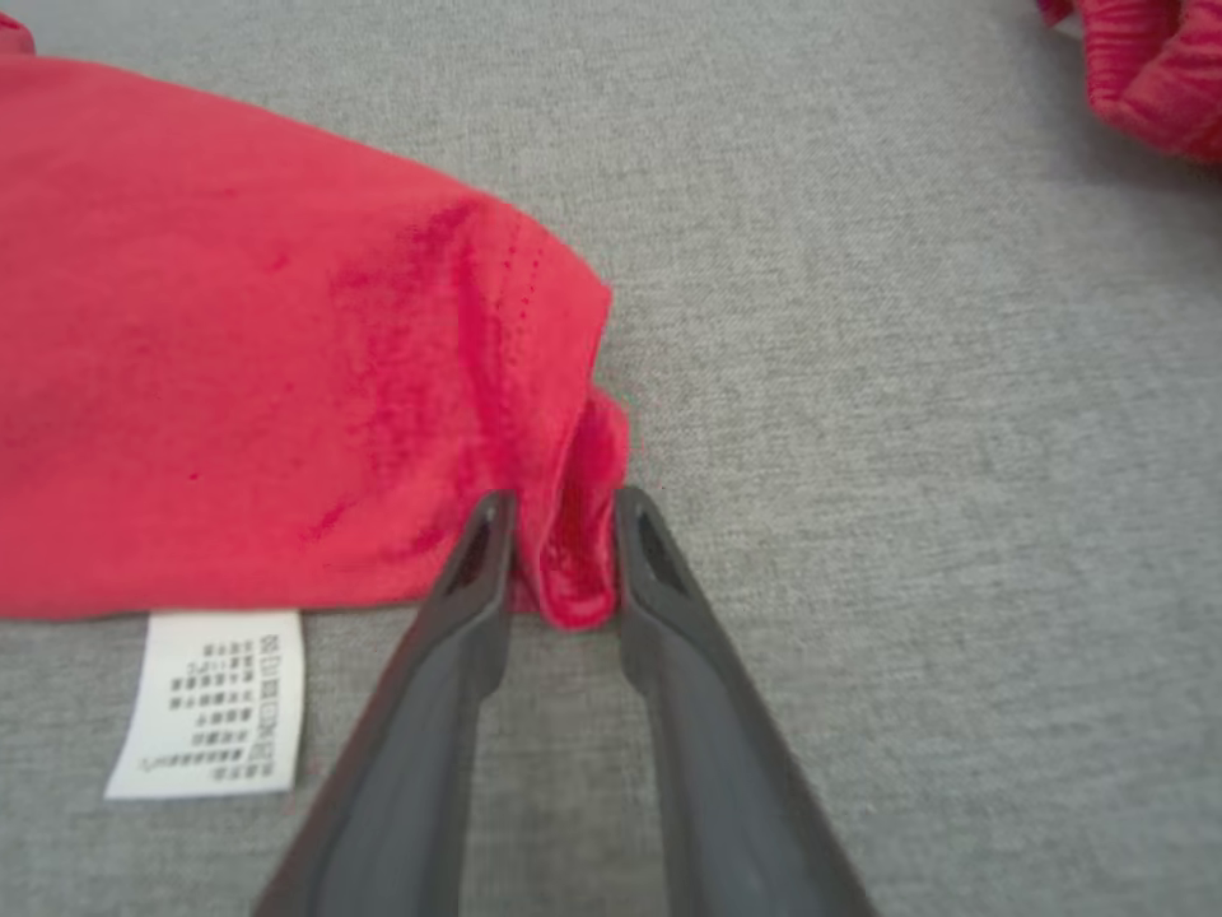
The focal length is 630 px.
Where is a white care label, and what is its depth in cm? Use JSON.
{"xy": [215, 703], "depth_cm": 9.5}
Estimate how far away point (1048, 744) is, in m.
0.086
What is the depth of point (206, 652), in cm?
9.8
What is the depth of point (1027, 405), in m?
0.108
